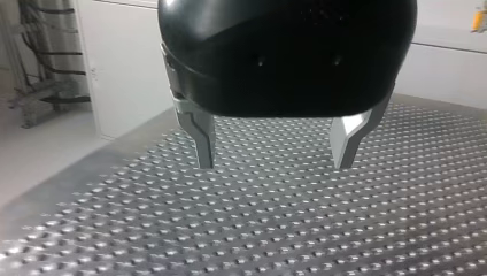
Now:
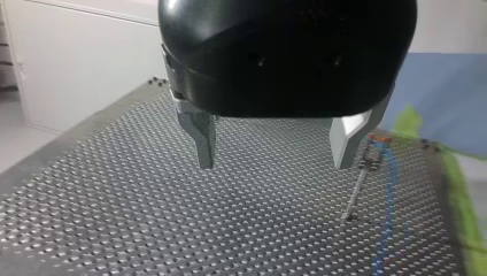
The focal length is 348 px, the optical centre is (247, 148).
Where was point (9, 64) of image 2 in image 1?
[82, 74]
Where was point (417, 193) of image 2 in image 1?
out of view
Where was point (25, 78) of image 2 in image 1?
[97, 86]
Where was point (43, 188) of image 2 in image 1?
[112, 193]
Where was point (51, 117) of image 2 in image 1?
[121, 127]
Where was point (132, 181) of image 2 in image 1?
[241, 187]
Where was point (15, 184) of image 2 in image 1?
[72, 187]
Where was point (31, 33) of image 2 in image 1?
[104, 37]
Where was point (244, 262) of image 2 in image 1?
out of view
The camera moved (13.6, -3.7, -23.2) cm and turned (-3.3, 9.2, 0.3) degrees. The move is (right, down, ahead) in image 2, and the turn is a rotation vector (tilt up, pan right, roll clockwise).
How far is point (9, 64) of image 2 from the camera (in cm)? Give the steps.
Same point in image 1: (82, 74)
Lens distortion: small
With the camera's turn undone = (82, 74) rotated by (3.3, -9.2, -0.3) degrees = (3, 45)
Parallax in y = 45 - 64 = -19 px
Pixels from centre = 45 - 148 = -103 px
Depth = (focal length · move down - pixels from centre · move ahead) / parallax = (348 · (-3.7) - (-103) · (-23.2)) / (-19) = (-1287.6 - 2389.6) / (-19) = -3677.2 / (-19) = 193.5 cm
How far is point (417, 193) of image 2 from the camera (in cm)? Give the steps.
Same point in image 1: out of view, so can't triangulate
Depth by eye ≈ 71.7 cm
